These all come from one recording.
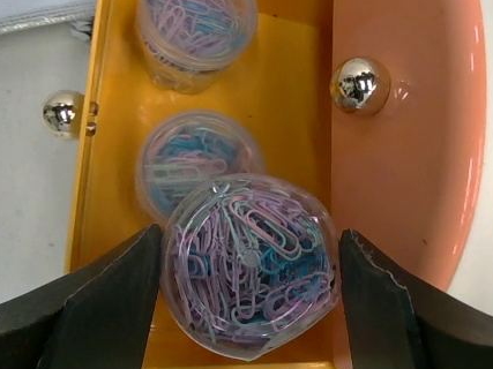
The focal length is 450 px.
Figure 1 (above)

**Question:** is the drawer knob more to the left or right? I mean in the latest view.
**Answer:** Right.

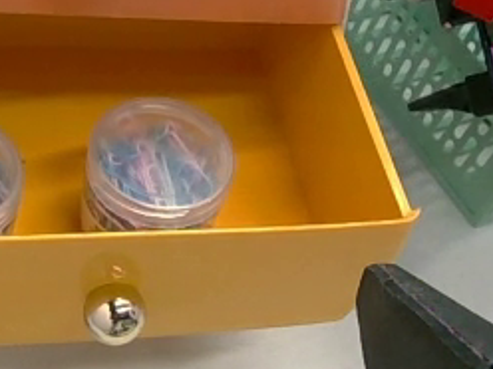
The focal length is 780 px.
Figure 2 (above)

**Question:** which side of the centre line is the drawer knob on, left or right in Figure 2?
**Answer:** Left.

